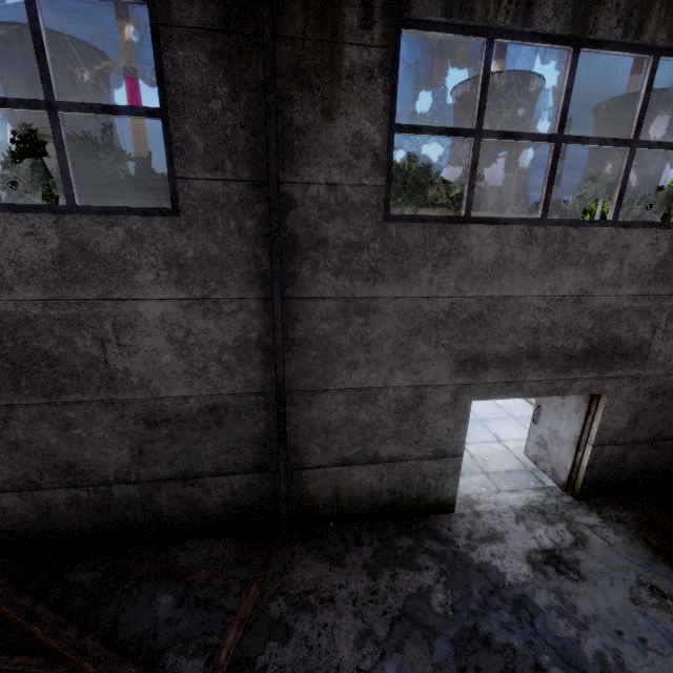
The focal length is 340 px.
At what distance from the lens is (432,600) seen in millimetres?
4504

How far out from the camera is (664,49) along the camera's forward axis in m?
4.11

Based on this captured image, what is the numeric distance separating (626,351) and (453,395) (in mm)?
2903

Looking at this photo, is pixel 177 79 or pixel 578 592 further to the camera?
pixel 578 592

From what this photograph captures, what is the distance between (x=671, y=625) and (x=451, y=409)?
12.0ft

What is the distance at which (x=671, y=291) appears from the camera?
5133 mm

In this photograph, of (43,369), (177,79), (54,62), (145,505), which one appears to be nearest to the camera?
(177,79)

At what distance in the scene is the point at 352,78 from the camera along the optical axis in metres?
3.70

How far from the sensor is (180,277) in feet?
13.4

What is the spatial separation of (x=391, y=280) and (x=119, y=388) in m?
3.84

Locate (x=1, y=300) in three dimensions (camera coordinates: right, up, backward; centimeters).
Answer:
(-386, 42, -388)

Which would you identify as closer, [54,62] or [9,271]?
[9,271]

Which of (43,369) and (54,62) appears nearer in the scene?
(43,369)

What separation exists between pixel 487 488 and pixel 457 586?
2.37m

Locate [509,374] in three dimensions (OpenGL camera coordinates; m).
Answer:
(2.66, -0.59, -5.18)

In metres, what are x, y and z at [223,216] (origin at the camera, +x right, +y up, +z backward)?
(-1.32, 1.41, -3.94)

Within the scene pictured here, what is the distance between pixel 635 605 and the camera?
14.8ft

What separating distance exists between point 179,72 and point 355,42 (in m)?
1.88

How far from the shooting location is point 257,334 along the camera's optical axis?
4.43m

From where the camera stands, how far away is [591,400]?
230 inches

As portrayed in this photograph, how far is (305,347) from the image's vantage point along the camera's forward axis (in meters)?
4.58

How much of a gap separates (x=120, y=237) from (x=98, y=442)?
2.78 metres

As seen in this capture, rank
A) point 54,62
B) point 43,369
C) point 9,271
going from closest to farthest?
point 9,271, point 43,369, point 54,62
